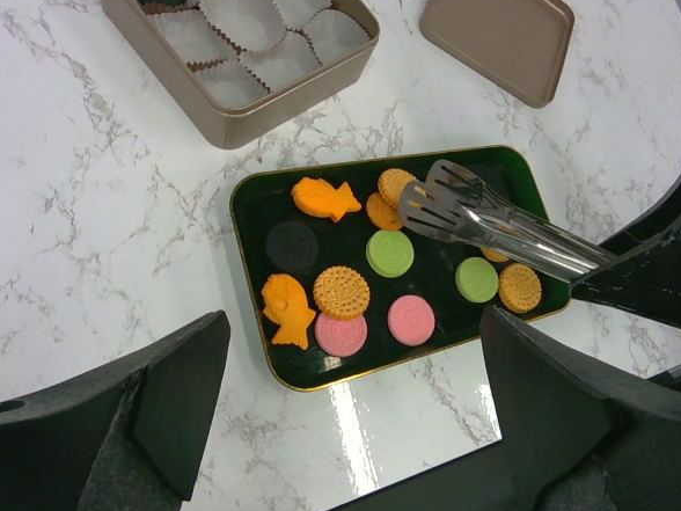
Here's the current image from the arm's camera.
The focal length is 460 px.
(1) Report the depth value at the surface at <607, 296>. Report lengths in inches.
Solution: The surface at <607, 296> appears at a camera distance of 12.8 in.
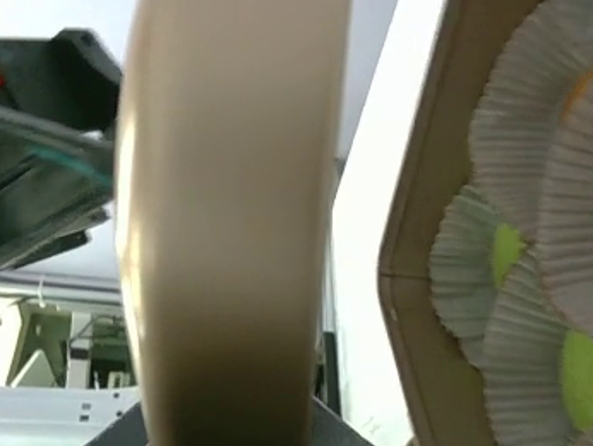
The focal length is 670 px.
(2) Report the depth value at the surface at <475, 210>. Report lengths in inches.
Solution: The surface at <475, 210> appears at a camera distance of 10.5 in.
